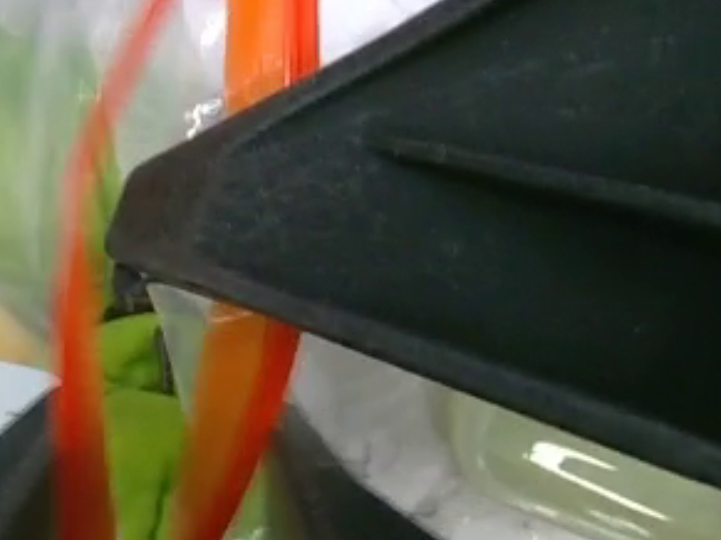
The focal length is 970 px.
From the lens, pixel (615, 152) is about 10.9 cm away.
The camera is separated from pixel (144, 209) by 12.3 cm.
Pixel (496, 174) lies at a distance from pixel (637, 38) of about 2.0 cm.
Relative to the camera, pixel (395, 60) sits at a depth of 11.4 cm.
The straight-line distance between pixel (709, 320) and pixel (395, 60) is 4.4 cm.
The distance from the camera to pixel (496, 174) comes out to 10.9 cm.
From where the picture was taken, pixel (709, 320) is about 10.3 cm away.
In this image, the depth of pixel (637, 38) is roughly 10.9 cm.
